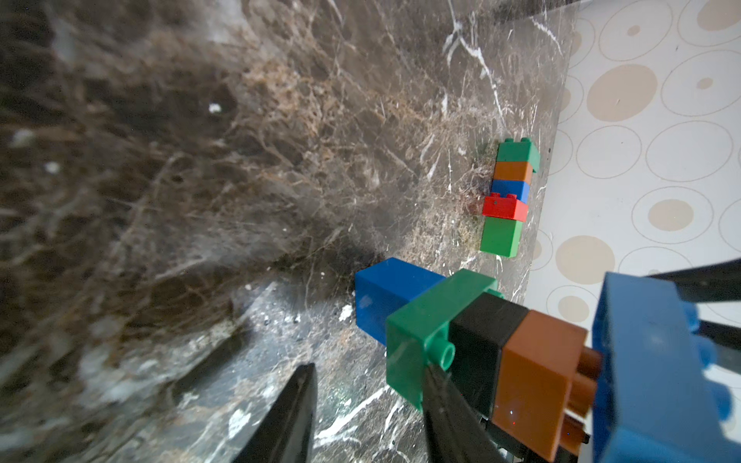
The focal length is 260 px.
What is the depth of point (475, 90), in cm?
22.0
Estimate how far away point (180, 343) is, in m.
0.084
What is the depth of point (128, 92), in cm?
6.6
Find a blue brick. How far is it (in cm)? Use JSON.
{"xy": [389, 283], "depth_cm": 13.0}
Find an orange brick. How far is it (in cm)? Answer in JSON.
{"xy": [508, 171], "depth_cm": 28.4}
